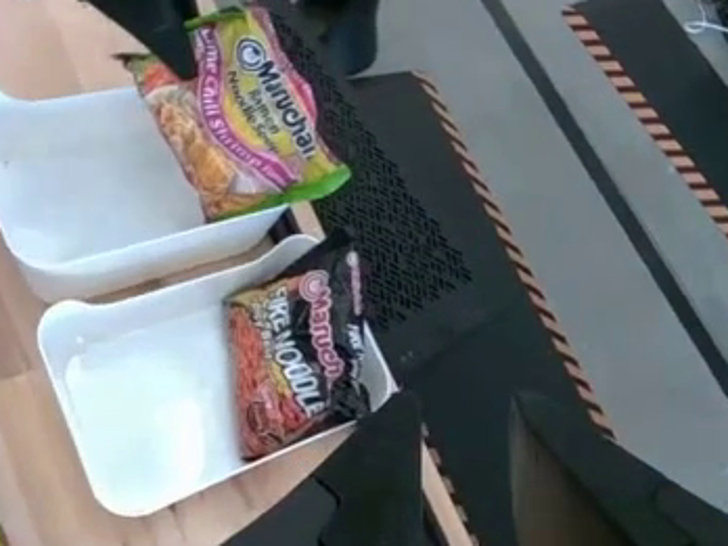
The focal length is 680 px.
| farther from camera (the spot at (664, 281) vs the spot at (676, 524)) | The spot at (664, 281). |
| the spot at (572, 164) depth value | 1.96 m. |
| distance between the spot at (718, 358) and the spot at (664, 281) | 0.26 m. |
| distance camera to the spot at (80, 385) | 0.47 m. |
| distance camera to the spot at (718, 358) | 1.83 m. |
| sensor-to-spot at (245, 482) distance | 0.48 m. |
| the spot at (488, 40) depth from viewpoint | 2.07 m. |
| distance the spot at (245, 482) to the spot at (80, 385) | 0.13 m. |
